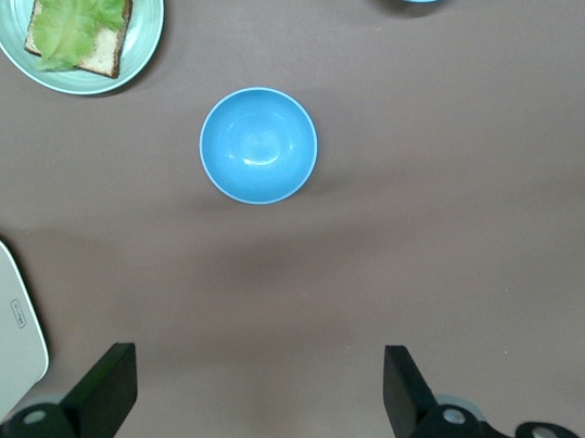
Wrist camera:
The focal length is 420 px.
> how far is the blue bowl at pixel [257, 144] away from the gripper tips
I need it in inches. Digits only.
14.7
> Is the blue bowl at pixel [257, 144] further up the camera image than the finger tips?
yes
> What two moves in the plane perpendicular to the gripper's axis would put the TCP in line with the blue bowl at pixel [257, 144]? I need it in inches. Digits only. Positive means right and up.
-1.1, 3.7
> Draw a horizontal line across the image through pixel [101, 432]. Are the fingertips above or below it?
above
